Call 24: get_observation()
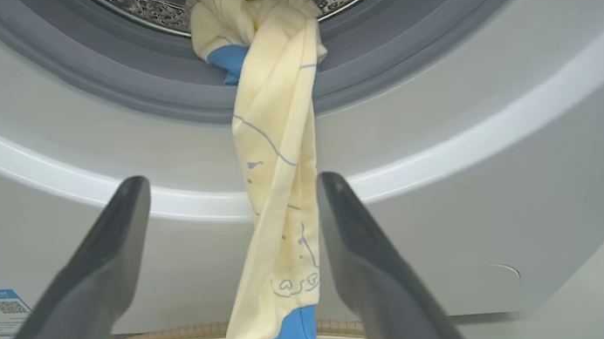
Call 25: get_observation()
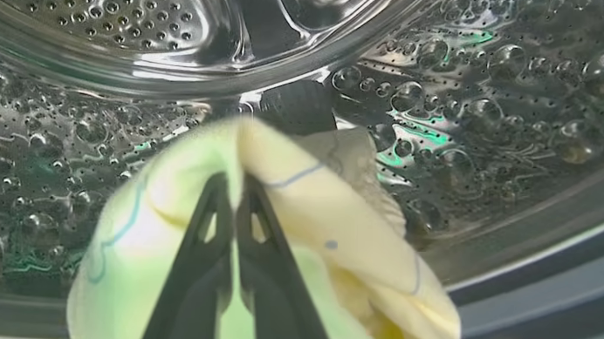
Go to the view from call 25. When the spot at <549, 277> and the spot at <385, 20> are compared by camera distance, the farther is the spot at <385, 20>.
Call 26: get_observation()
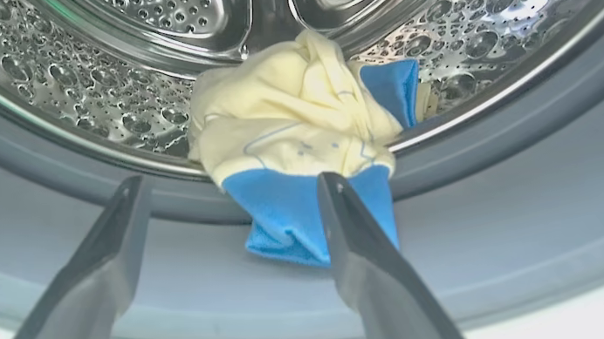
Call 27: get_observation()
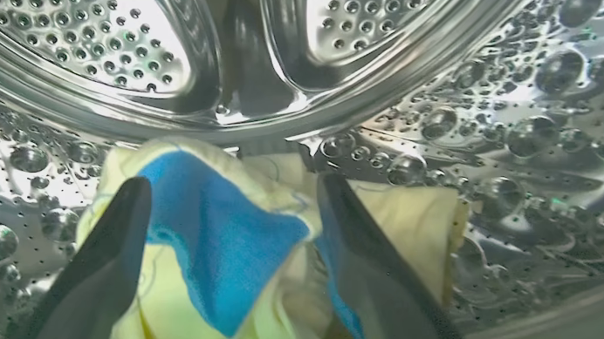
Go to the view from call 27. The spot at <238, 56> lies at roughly 31.6 cm from the camera.
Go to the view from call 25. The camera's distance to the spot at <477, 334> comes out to 17.4 cm.
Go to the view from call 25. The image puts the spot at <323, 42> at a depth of 34.8 cm.
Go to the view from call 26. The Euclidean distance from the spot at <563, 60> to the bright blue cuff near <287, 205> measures 12.1 cm.
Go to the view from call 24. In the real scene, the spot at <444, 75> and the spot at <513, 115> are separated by 5.4 cm, point to point.
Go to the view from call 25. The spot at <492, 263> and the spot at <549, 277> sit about 1.9 cm from each other.
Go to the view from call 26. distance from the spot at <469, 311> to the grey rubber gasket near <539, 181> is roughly 5.1 cm
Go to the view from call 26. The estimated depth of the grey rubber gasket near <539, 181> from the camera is 16.2 cm.
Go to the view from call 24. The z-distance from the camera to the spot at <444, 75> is 25.5 cm.
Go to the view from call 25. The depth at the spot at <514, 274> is 17.2 cm.
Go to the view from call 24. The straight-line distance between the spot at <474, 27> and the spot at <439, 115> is 5.9 cm.
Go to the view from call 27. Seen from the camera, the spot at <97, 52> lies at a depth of 29.6 cm.
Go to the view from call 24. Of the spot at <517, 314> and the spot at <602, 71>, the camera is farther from the spot at <517, 314>.
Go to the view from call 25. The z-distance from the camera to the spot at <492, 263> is 17.8 cm.
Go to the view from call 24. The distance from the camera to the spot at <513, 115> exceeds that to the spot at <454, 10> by 4.9 cm.
